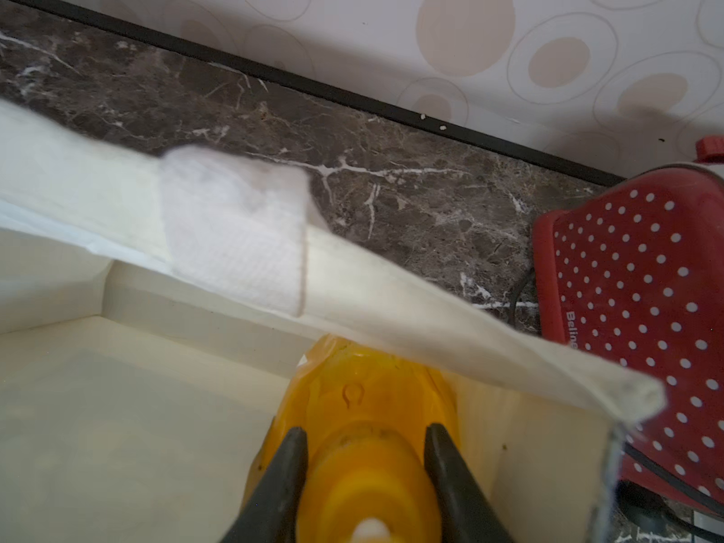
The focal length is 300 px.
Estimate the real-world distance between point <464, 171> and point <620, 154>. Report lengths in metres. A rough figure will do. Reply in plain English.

A straight line from point <464, 171> to point <620, 154> would be 0.22 metres long.

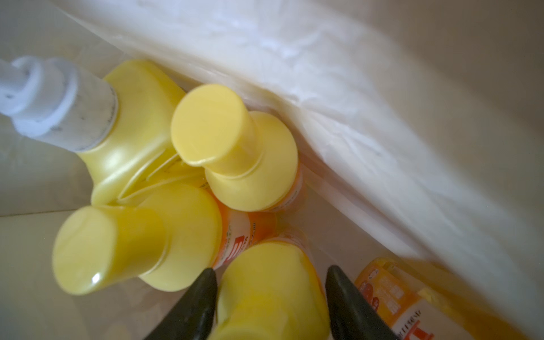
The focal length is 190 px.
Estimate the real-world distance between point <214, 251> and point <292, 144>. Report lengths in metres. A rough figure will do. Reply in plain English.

A straight line from point <214, 251> to point <292, 144> would be 0.07 metres long.

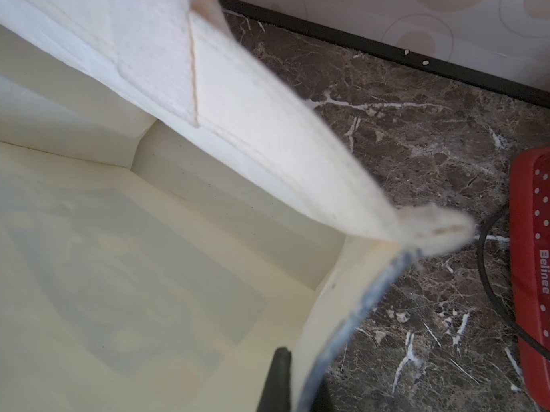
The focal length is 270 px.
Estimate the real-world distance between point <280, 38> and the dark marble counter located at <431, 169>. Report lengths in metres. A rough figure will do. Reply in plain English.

A straight line from point <280, 38> to the dark marble counter located at <431, 169> would be 0.28 metres long.

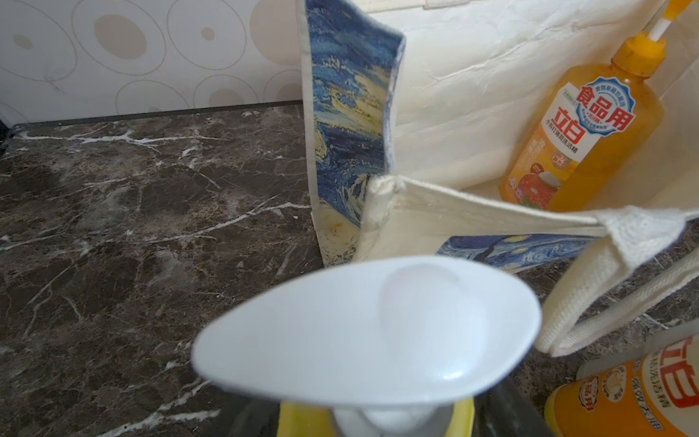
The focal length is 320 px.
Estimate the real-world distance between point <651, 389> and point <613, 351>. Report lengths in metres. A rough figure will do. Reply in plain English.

A straight line from point <651, 389> to point <613, 351> would be 0.18 metres long.

